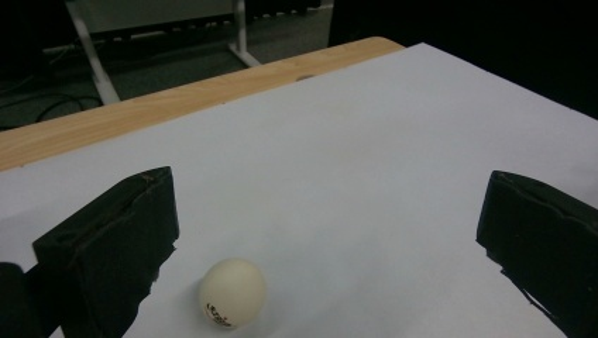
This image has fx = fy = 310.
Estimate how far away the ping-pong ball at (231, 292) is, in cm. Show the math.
True size ≈ 3.8 cm
Endpoints: (203, 278), (261, 307)
Size in the image = sqrt((261 - 203)^2 + (307 - 278)^2) = 65 px
Distance from the camera = focal length * true size / size in the image = 310 * 3.8 / 65 = 18.1 cm
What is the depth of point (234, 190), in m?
0.27
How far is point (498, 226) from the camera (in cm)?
7.2
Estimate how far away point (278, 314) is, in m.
0.20
